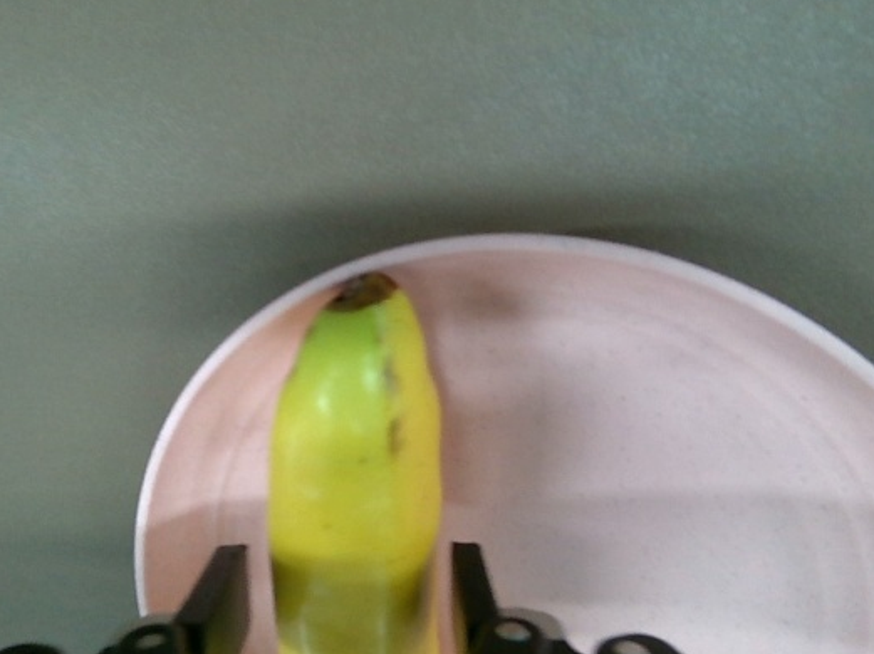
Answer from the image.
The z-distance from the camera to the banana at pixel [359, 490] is 5.1in.
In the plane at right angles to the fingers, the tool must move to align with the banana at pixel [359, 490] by 0.2in to the right and 1.3in up.
